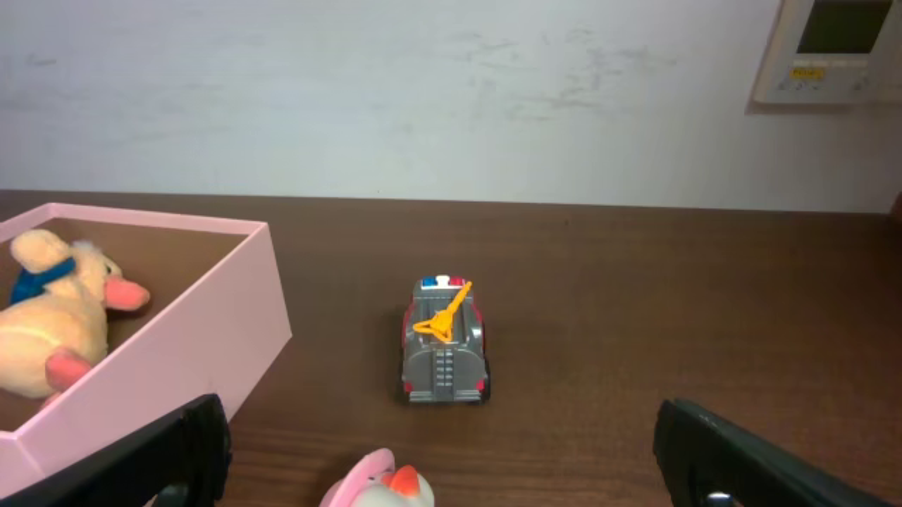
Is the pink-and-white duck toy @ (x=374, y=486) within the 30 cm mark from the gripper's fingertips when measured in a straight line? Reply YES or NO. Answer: YES.
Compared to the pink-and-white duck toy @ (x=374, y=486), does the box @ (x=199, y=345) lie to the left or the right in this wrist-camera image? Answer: Left.
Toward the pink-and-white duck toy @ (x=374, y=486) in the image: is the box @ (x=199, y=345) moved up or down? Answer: Down.
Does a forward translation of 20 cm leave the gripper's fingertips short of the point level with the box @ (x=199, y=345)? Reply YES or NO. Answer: NO.
